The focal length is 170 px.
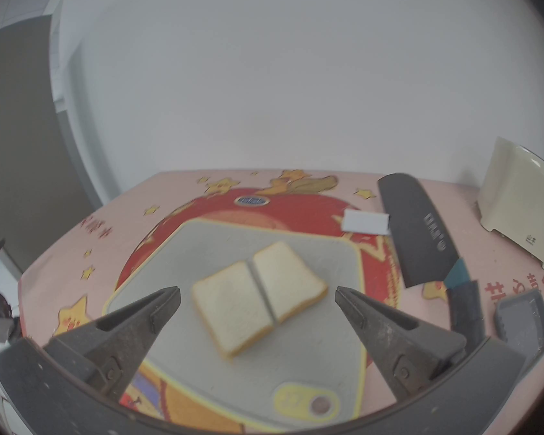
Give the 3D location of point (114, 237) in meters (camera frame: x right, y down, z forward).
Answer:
(-0.240, 0.035, 0.194)

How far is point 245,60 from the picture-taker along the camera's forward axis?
252 millimetres

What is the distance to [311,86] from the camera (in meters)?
0.279

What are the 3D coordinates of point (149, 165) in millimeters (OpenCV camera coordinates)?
(-351, -147, 397)

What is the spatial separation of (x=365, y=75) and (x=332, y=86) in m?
0.078

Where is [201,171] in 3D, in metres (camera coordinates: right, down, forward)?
(-0.174, -0.114, 0.388)

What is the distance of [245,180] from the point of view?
0.331m

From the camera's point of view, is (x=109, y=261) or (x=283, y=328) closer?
(x=283, y=328)

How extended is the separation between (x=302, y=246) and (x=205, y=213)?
149 mm

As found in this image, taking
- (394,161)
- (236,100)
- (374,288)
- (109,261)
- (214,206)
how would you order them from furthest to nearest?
1. (394,161)
2. (236,100)
3. (214,206)
4. (109,261)
5. (374,288)

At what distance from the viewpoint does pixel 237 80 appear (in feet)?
0.909

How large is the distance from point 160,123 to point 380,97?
1.687ft

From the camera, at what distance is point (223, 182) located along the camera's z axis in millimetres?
328

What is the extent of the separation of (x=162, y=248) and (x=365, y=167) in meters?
0.433

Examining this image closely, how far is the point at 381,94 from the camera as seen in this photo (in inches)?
10.59

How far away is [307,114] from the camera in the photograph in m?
0.312

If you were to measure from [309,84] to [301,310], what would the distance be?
1.230 ft

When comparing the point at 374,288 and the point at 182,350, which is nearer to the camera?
the point at 182,350

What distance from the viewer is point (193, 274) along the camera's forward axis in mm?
151

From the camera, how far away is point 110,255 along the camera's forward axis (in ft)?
0.541

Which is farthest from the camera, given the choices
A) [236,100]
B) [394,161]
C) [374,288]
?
[394,161]

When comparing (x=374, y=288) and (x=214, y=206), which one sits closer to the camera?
(x=374, y=288)

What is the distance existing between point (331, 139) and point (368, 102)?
117 mm
